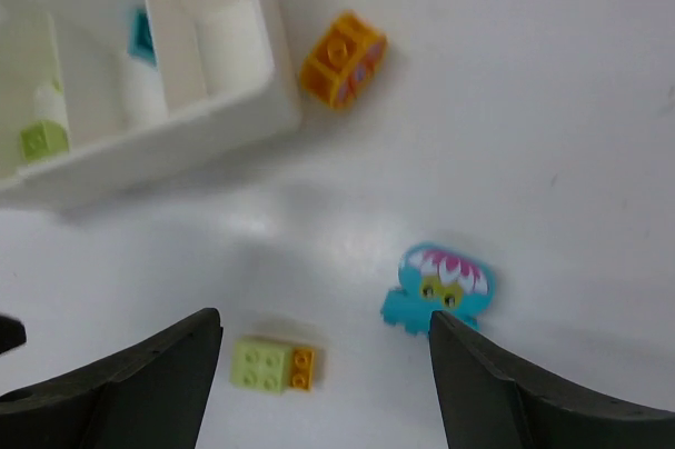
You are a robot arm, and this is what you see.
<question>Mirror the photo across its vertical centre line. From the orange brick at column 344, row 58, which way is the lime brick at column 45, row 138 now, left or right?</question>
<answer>Right</answer>
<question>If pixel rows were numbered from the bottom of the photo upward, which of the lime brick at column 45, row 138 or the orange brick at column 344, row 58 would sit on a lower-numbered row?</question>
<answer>The lime brick</answer>
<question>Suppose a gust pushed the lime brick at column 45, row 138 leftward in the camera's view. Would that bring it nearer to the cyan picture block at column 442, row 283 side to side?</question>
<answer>No</answer>
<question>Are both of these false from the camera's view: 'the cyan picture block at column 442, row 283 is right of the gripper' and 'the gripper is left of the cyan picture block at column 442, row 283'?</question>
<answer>No</answer>
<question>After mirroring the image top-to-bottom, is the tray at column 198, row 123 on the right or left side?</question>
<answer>Left</answer>
